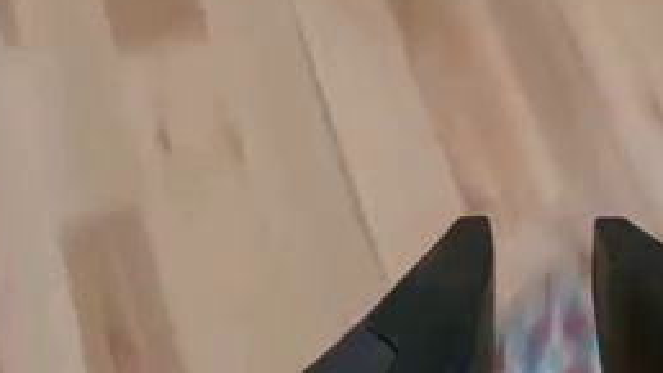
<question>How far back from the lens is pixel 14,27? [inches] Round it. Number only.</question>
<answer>17</answer>
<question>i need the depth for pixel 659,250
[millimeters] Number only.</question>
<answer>90</answer>
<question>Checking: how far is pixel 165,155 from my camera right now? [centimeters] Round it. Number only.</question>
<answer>41</answer>
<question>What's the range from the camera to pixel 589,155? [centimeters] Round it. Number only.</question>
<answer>38</answer>
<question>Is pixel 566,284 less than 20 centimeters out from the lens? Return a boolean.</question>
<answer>false</answer>
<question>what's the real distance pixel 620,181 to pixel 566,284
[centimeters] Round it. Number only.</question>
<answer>5</answer>
